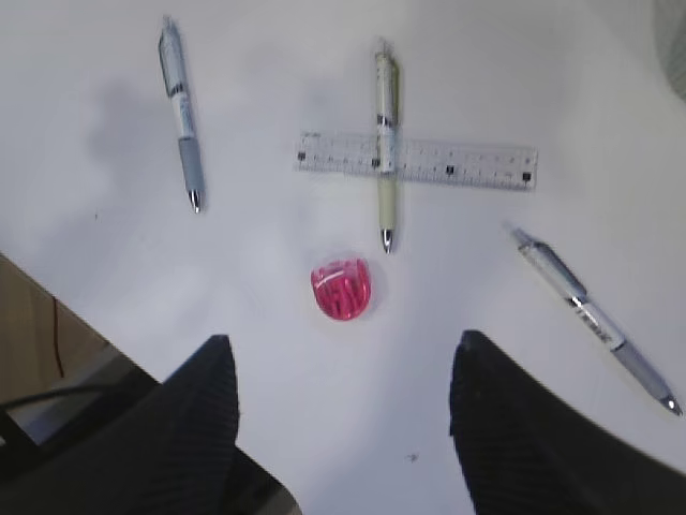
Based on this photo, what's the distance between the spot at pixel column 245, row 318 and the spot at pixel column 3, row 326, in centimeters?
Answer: Estimated: 117.9 cm.
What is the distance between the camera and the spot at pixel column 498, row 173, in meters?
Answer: Somewhere near 0.351 m.
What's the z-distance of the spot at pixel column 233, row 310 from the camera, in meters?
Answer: Roughly 0.379 m from the viewpoint.
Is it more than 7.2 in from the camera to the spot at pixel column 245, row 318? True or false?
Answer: True
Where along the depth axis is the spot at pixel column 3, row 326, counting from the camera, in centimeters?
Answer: It's 127.3 cm away.
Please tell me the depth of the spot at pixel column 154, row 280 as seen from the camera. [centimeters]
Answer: Its depth is about 39.0 cm.
